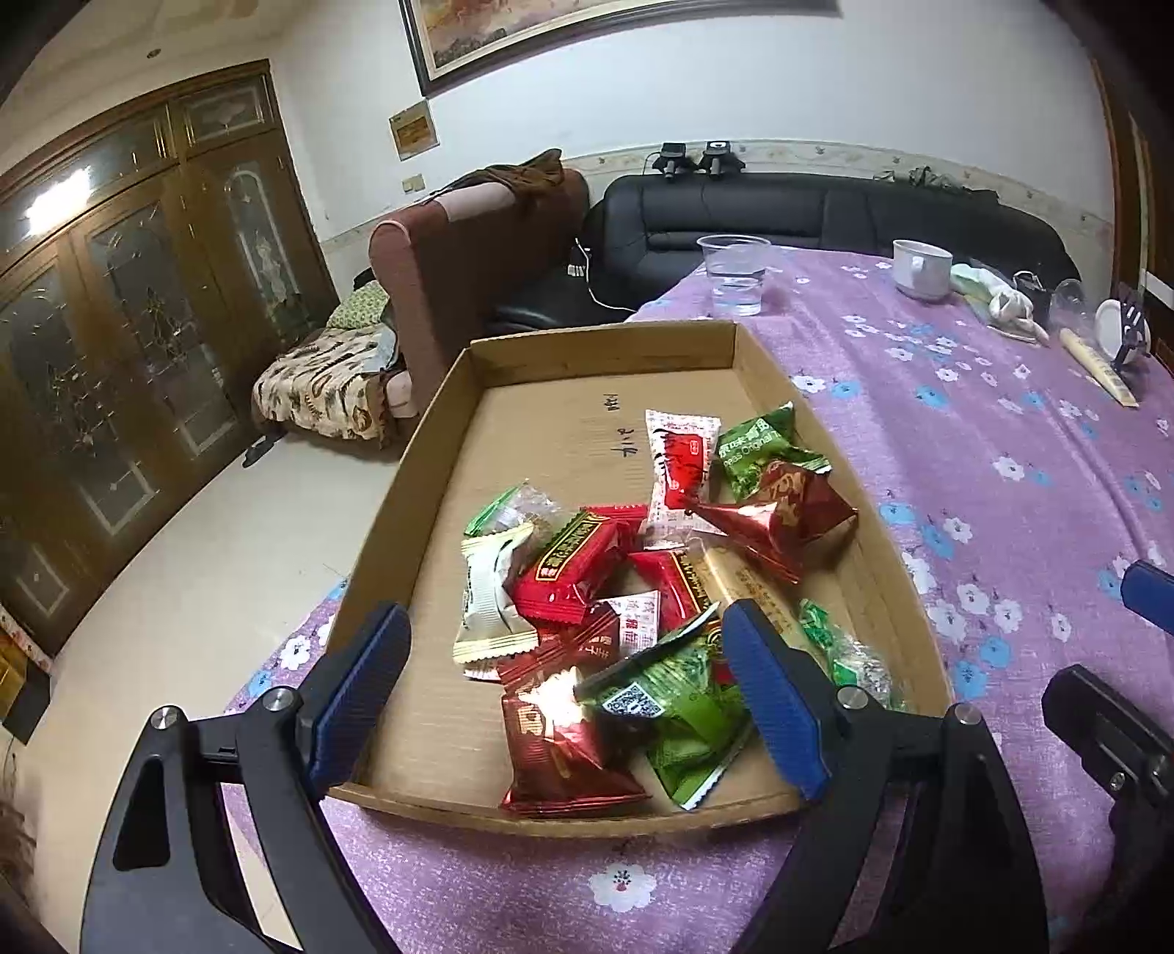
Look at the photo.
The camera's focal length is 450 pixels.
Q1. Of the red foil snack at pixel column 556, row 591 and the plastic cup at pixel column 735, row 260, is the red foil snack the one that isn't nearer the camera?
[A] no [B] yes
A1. A

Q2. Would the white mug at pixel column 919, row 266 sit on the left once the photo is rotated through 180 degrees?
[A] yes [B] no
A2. A

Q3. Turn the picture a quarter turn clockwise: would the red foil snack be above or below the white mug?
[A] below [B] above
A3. B

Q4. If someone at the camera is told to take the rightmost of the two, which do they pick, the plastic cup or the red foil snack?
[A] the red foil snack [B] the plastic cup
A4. B

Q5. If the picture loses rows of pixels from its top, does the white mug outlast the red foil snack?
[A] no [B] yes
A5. A

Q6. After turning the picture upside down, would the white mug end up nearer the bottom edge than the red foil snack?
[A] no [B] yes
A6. B

